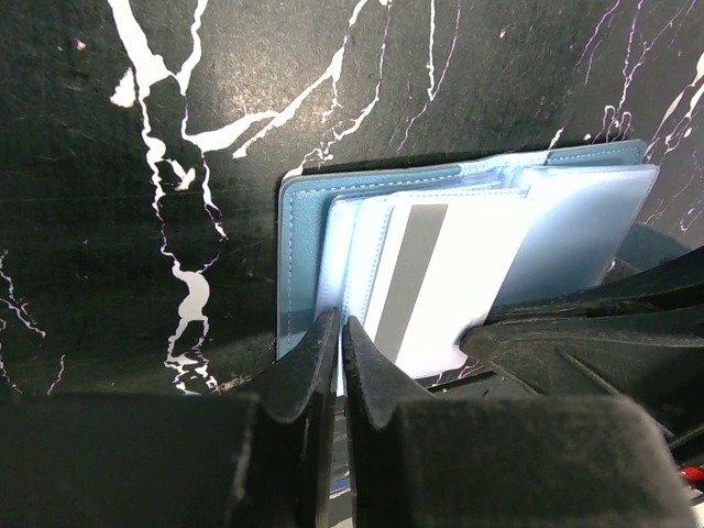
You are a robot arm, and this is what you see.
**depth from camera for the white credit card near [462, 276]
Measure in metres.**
Around 0.158 m

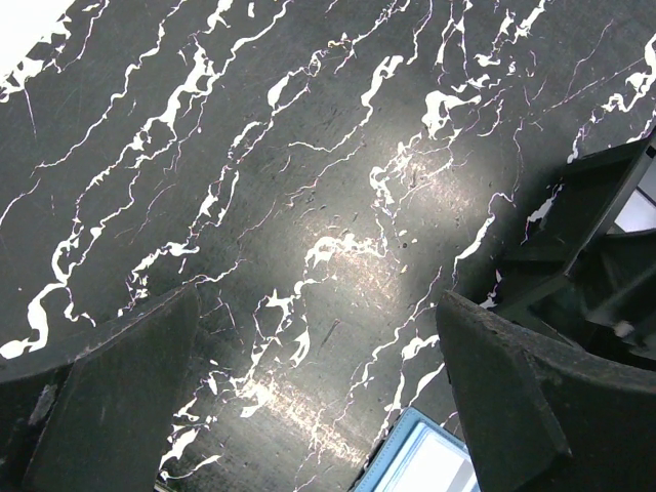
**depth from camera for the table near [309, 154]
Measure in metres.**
Around 0.308 m

